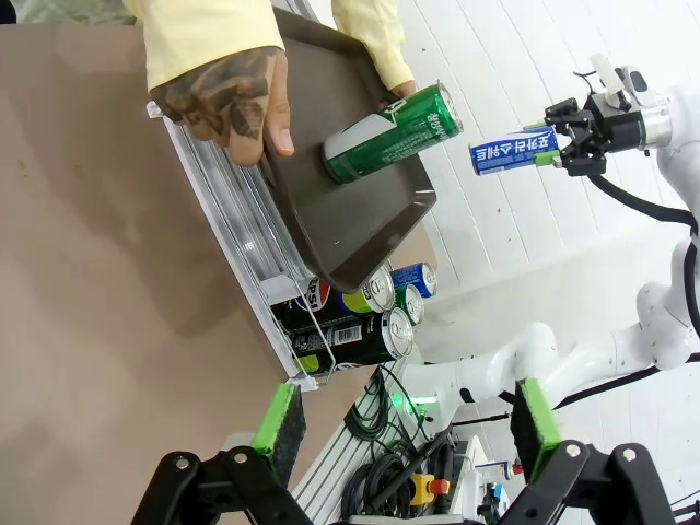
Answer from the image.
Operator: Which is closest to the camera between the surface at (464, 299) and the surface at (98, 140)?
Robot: surface at (98, 140)
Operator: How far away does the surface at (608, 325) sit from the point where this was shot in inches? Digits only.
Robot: 66.0
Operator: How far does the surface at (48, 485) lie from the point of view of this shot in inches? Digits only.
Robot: 7.9
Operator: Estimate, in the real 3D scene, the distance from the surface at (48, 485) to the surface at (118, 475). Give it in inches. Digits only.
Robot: 2.6
